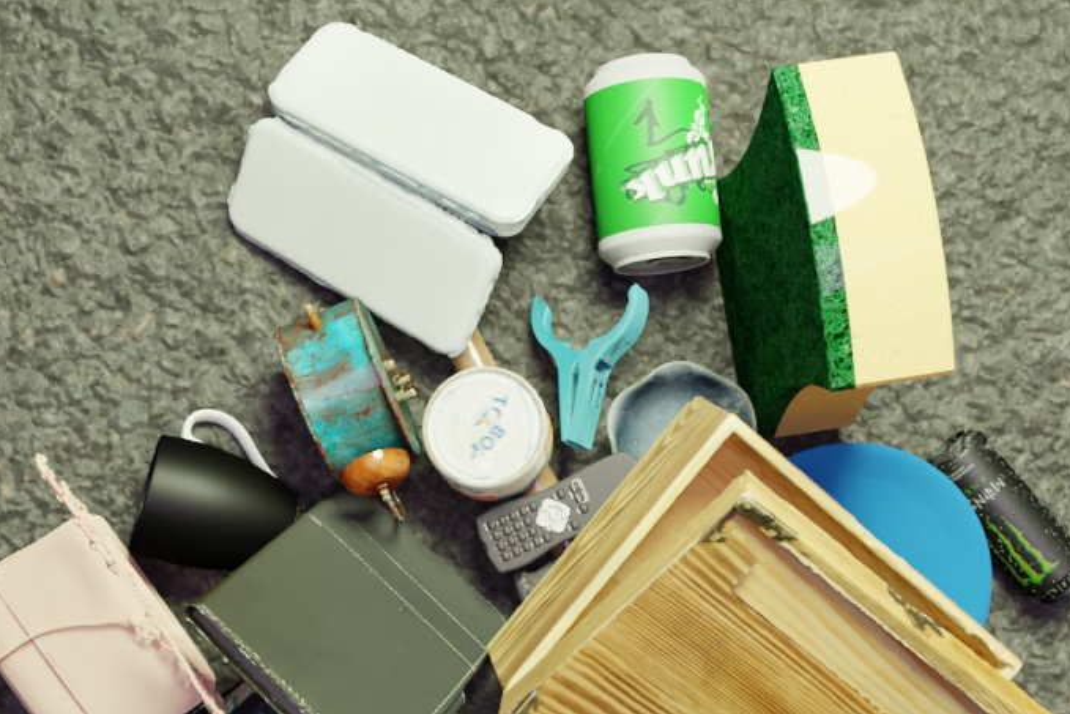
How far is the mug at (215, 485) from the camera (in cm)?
100.1
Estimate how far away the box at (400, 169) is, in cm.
99.6
